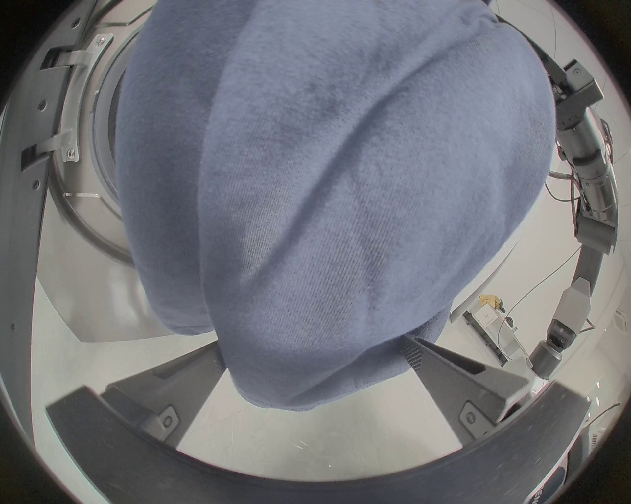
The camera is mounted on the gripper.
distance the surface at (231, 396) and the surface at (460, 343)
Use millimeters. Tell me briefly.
The distance from the surface at (231, 396) to the surface at (460, 343) is 1827mm.
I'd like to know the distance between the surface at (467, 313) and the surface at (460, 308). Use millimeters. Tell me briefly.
Measured in 3D, the distance from the surface at (467, 313) to the surface at (460, 308) is 764mm.
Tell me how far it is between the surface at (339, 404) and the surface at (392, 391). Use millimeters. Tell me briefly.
A string stretched from the surface at (339, 404) to the surface at (392, 391) would measure 258mm.
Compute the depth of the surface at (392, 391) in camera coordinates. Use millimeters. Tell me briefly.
The z-distance from the camera to the surface at (392, 391) is 503mm.
